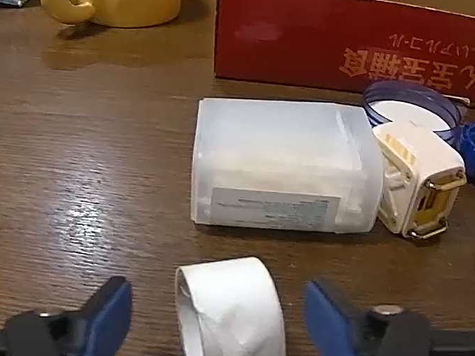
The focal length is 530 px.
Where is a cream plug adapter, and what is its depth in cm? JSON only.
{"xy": [420, 182], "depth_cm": 22.0}
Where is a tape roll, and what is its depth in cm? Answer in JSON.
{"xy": [231, 337], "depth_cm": 14.4}
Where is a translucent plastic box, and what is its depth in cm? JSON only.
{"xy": [286, 168], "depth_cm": 22.1}
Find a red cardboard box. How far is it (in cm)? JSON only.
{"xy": [399, 41], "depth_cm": 33.3}
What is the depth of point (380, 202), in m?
0.227
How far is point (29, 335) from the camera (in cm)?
8.9
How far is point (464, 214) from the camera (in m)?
0.258
